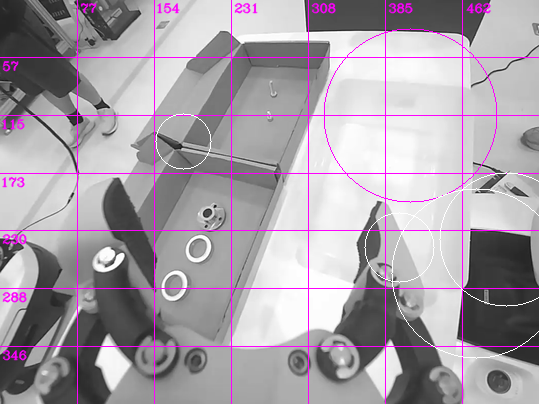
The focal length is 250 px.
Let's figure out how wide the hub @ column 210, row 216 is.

5.6 centimeters

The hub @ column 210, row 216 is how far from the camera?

46.3 centimeters

